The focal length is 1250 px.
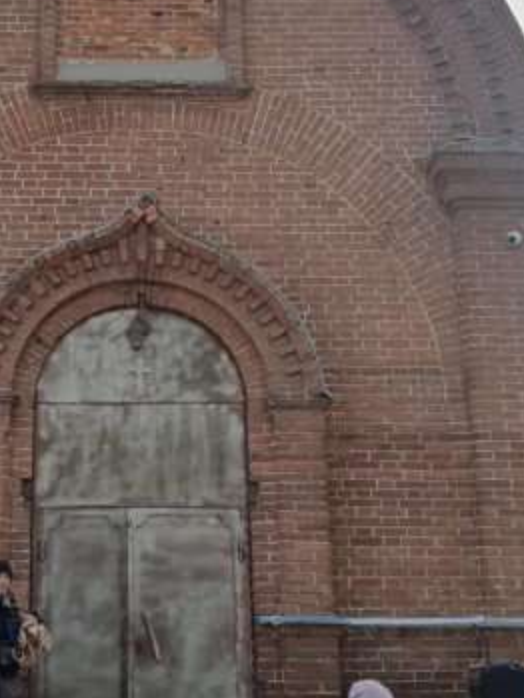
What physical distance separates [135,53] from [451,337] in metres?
3.47

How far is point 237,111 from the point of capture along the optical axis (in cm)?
1008

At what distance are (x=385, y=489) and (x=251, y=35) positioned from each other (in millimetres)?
3887

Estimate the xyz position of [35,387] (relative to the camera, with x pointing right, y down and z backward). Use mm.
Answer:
(-1727, 288, -9380)

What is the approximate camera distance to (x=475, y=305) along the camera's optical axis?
9724 mm

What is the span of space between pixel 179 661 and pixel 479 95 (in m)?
5.08

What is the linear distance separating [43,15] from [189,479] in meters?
4.00

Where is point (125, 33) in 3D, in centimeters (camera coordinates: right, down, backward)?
(-114, -262, -1027)

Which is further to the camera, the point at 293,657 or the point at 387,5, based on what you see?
the point at 387,5

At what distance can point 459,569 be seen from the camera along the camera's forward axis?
367 inches

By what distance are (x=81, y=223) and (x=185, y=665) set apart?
3444mm

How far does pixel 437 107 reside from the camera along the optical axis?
10304mm

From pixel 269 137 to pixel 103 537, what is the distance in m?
3.45

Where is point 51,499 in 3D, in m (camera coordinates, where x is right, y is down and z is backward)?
(-1.58, 1.12, -9.22)

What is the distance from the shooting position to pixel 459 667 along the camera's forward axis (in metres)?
9.10

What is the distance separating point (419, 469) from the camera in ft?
31.1

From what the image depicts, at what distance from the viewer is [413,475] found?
31.1ft

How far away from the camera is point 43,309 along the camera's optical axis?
31.0 feet

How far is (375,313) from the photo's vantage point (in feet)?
32.1
